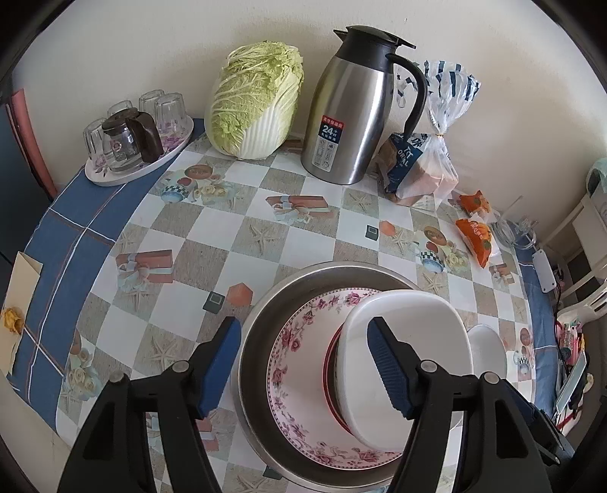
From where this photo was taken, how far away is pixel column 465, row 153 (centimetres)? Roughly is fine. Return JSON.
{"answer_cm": 39}
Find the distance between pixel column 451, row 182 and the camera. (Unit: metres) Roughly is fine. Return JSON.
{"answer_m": 0.32}
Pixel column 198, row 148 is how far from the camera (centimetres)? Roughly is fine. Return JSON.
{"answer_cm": 38}
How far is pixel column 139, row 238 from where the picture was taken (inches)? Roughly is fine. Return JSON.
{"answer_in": 11}
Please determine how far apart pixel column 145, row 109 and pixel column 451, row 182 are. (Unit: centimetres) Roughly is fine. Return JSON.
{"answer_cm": 61}
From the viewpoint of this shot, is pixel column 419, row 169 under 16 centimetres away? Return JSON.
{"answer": false}
